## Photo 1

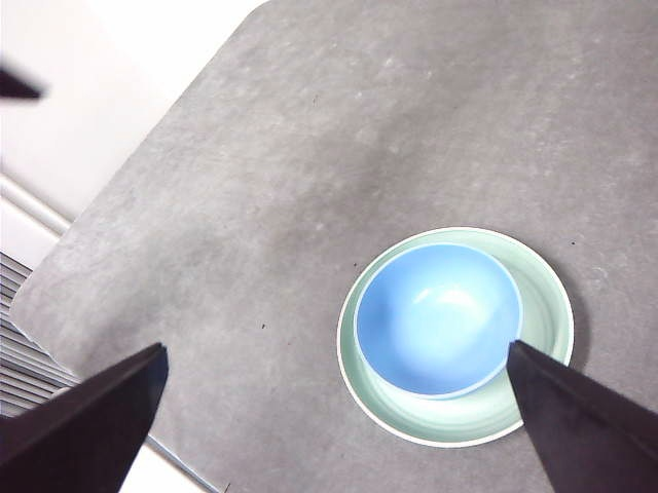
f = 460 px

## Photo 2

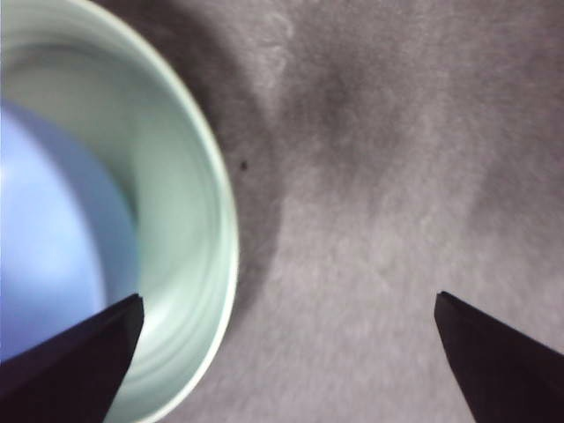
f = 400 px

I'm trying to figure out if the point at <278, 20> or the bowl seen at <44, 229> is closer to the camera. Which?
The point at <278, 20>.

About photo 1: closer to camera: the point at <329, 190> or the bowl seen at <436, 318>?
The bowl seen at <436, 318>.

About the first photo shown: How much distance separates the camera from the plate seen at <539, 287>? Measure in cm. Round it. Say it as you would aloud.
Thirty-nine centimetres.

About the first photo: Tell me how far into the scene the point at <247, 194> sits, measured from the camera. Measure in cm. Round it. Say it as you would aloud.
Sixty-four centimetres.

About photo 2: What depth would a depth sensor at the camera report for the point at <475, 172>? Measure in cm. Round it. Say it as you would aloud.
Fifteen centimetres.

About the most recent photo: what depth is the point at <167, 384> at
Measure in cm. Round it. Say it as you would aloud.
Eighteen centimetres.

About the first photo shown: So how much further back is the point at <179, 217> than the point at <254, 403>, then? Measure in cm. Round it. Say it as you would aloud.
Twenty-two centimetres.

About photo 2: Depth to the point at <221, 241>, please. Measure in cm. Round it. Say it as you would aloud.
Seventeen centimetres.

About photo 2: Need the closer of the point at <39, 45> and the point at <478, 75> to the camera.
The point at <478, 75>.

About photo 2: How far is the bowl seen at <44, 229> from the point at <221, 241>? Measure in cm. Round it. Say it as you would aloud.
Nine centimetres.

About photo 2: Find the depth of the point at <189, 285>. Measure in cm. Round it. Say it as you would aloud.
Eighteen centimetres.

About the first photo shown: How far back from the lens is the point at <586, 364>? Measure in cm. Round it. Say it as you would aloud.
Thirty-six centimetres.

